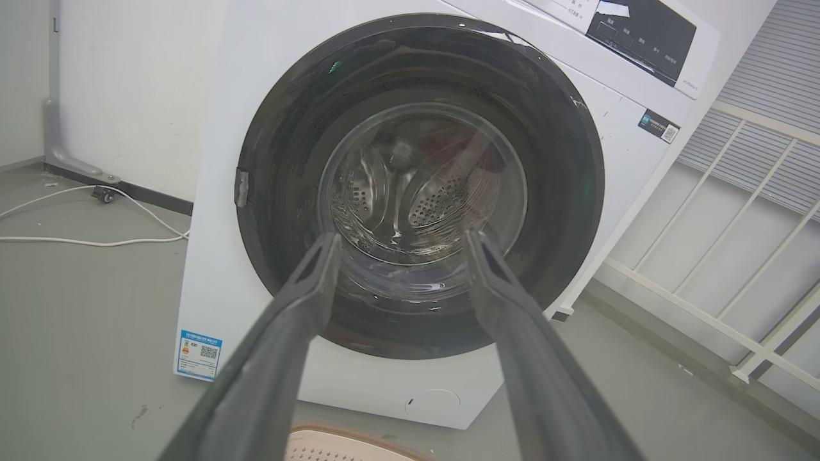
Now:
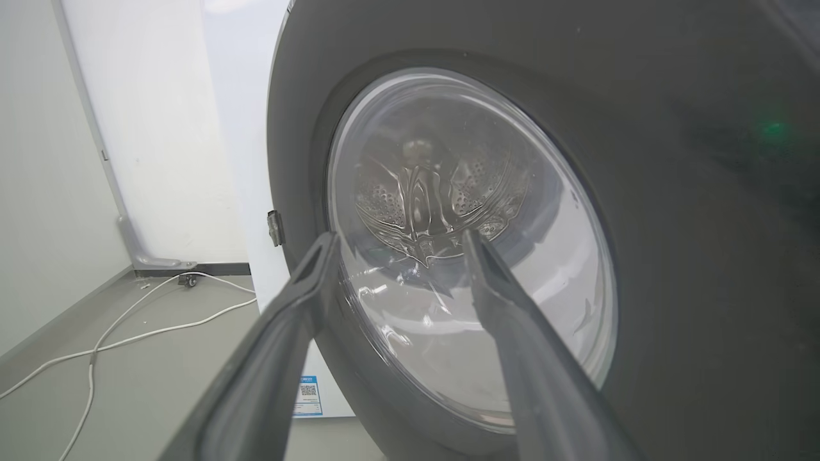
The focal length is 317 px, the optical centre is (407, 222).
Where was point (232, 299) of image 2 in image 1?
[149, 232]
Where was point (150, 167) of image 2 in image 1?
[105, 59]
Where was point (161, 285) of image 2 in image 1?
[72, 190]
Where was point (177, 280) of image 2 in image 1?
[91, 191]
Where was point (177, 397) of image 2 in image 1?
[55, 319]
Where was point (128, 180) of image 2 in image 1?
[73, 64]
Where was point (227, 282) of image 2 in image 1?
[149, 212]
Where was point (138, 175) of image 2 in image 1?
[87, 63]
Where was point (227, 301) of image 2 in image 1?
[142, 232]
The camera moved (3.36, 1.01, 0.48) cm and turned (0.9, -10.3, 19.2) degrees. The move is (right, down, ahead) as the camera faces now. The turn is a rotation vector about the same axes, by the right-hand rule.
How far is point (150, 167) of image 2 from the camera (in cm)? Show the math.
In image 1: (105, 59)
Lens distortion: too large to triangulate
Depth by eye ≈ 97.9 cm
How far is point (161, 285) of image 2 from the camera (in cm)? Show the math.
In image 1: (72, 190)
Lens distortion: too large to triangulate
Depth by eye ≈ 108.9 cm
